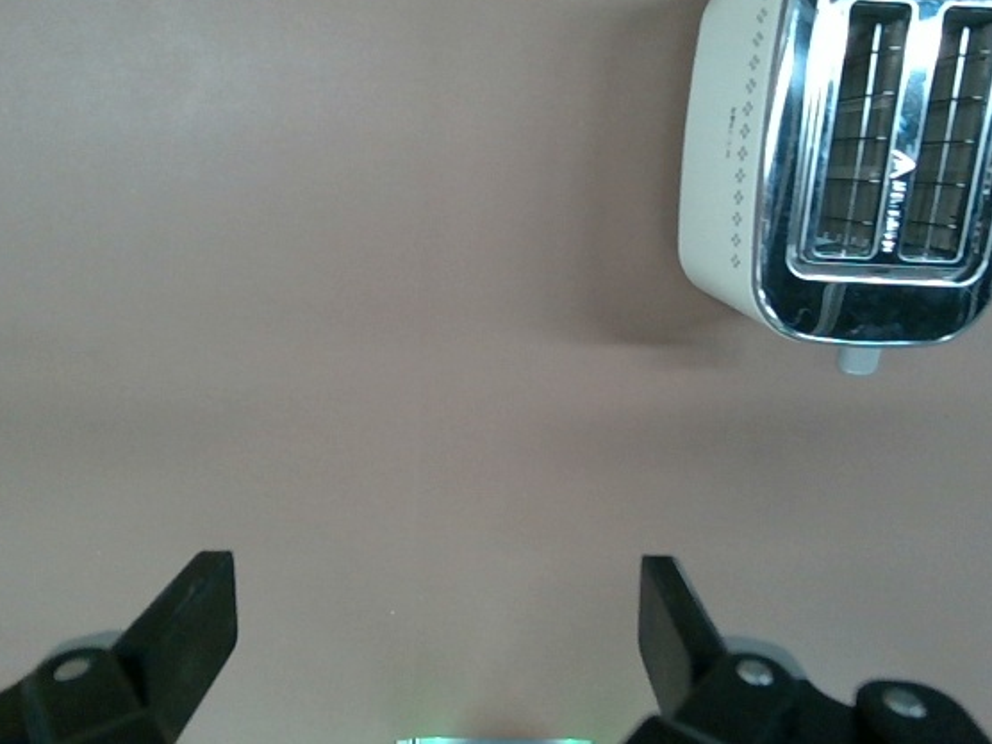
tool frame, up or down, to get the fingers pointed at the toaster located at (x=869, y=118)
up
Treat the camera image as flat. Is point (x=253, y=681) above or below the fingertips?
below
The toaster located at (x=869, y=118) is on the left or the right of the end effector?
right
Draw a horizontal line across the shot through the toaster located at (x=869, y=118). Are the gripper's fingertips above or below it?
below
